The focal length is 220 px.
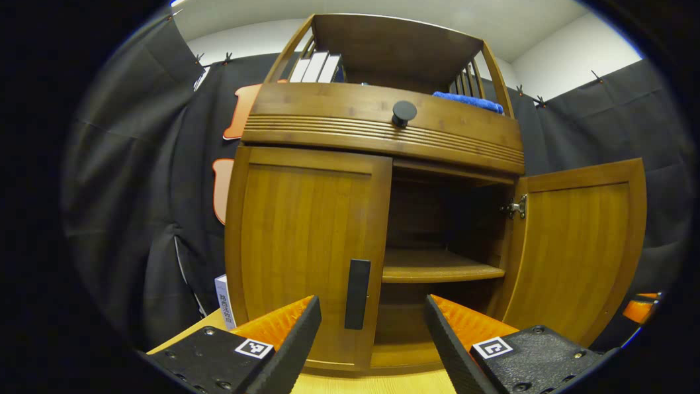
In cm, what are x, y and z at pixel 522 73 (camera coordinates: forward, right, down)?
(127.0, 173.3, -148.5)

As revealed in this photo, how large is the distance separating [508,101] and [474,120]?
0.531ft

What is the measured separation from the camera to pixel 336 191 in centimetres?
32.5

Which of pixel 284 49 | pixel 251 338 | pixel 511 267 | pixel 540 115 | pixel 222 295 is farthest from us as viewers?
pixel 540 115

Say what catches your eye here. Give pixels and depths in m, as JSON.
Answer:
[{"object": "black bar handle", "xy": [357, 284], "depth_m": 0.286}, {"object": "wooden shoe cabinet", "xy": [382, 133], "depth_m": 0.325}, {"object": "round knob", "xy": [404, 112], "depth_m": 0.295}, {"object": "bare shelf", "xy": [438, 269], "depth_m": 0.377}, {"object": "blue cloth", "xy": [469, 100], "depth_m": 0.356}, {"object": "white box", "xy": [222, 298], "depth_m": 0.436}]

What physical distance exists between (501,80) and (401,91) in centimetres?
30.7

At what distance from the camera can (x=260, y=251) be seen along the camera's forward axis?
31.7 centimetres

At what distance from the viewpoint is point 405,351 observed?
39.1 cm

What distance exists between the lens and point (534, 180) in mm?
272

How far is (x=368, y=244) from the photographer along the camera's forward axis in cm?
31.9

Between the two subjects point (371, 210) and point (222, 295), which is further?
point (222, 295)

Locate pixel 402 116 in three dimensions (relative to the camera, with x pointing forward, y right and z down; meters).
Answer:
(0.294, 0.077, -0.139)

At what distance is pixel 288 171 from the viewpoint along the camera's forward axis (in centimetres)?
32.7

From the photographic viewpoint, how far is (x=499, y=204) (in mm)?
375

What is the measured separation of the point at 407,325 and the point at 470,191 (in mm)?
515

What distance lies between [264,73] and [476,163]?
0.996 metres

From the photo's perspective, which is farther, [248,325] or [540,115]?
[540,115]

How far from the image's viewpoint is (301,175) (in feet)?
1.071
